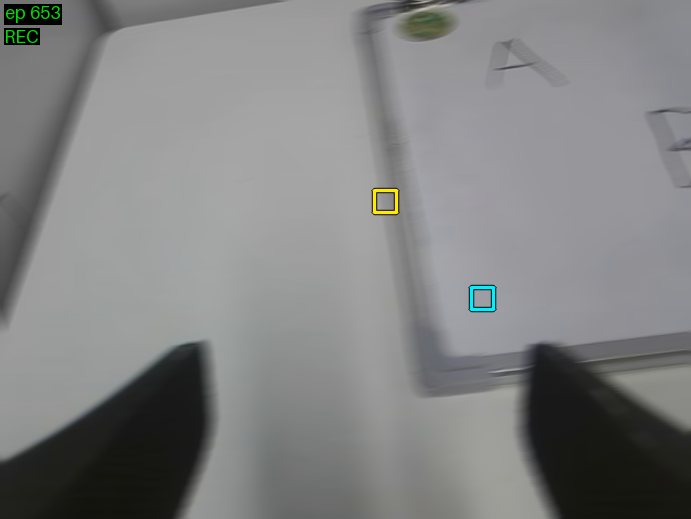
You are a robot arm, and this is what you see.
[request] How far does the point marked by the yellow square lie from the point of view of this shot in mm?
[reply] 455 millimeters
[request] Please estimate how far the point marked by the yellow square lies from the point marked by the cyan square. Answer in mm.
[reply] 122 millimeters
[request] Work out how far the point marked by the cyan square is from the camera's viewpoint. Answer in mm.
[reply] 384 millimeters
